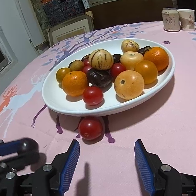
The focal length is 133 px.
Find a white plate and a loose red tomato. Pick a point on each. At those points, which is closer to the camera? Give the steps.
White plate: at (170, 70), depth ≈ 17.6 cm
Loose red tomato: at (90, 128), depth ≈ 15.5 cm
Depths: 15.5 < 17.6
Closer: loose red tomato
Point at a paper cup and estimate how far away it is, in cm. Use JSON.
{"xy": [188, 20], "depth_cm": 33.0}
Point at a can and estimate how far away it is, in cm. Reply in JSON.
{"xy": [170, 20], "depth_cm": 35.2}
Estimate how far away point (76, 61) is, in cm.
24.2
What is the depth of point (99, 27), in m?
1.221
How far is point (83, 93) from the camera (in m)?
0.193
